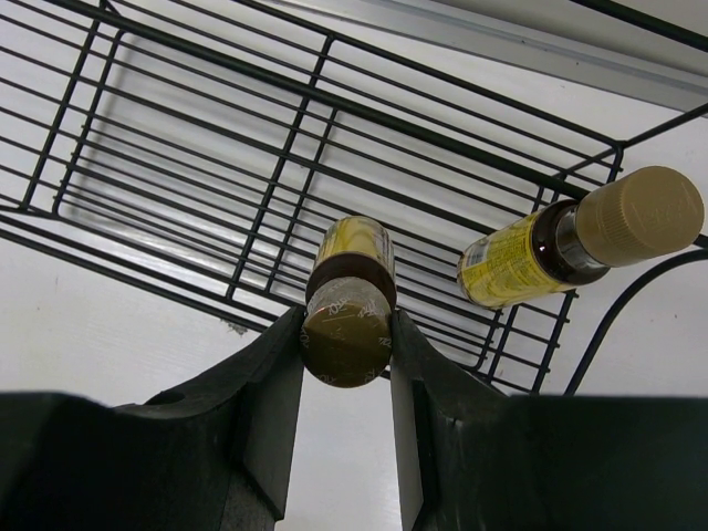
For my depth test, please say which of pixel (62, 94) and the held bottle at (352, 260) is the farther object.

pixel (62, 94)

